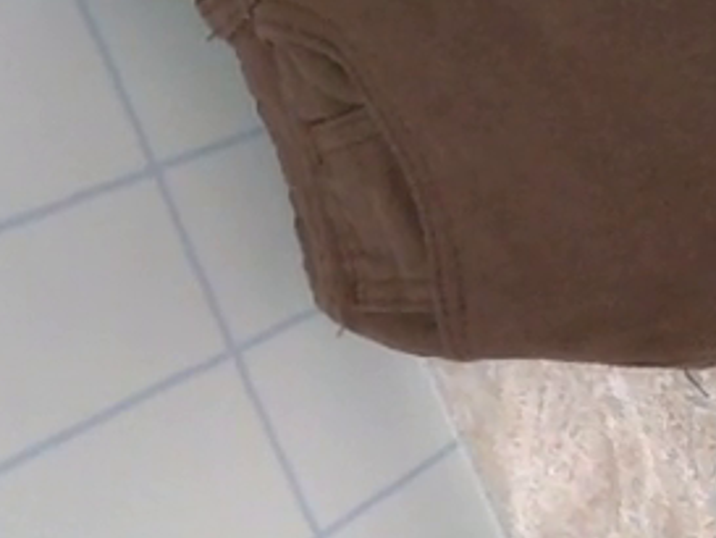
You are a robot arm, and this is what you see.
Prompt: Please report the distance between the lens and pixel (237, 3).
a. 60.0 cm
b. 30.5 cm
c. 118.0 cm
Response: b. 30.5 cm

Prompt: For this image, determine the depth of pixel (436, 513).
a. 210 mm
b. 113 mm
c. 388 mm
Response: c. 388 mm

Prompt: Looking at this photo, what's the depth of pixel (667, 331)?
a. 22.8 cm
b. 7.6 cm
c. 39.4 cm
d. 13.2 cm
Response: a. 22.8 cm

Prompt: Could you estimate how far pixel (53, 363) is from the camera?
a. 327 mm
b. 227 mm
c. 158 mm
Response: a. 327 mm

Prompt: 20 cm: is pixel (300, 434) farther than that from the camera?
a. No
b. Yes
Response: b. Yes

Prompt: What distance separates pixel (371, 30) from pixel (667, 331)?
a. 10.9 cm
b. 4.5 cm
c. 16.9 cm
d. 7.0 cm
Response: a. 10.9 cm

